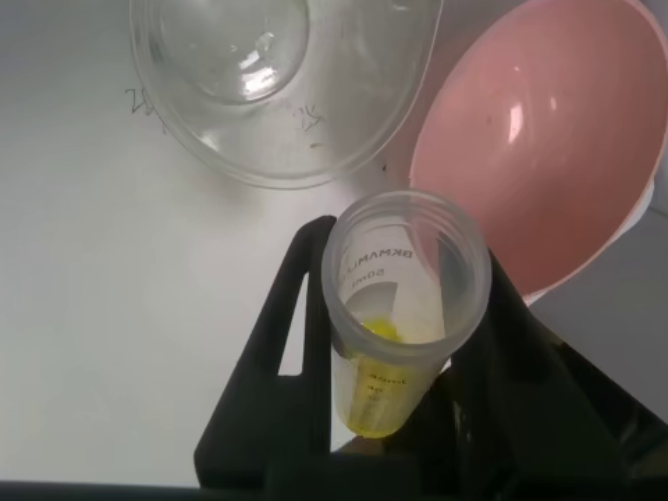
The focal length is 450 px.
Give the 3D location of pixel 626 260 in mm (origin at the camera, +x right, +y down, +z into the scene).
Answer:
(283, 10, 424)

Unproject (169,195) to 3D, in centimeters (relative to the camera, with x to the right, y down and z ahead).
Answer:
(-8.1, -2.7, 22.7)

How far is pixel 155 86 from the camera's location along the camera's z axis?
8.00 inches

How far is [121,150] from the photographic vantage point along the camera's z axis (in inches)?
8.27

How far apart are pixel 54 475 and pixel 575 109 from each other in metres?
0.377

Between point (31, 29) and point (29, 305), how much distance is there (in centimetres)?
12.8

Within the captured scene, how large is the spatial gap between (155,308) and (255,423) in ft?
0.657

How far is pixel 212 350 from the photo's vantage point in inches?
10.95

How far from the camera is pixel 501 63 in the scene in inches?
9.02

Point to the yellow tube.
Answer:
(397, 313)

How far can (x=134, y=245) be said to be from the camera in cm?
23.2

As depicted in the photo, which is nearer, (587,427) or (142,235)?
(587,427)

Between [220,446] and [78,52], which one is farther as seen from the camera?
[78,52]

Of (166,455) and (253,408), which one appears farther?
(166,455)

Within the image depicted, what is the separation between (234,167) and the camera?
0.758 feet

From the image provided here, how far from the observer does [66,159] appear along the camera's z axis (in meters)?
0.204

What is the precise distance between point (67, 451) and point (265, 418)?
27.1 cm

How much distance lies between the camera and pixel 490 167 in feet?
0.885
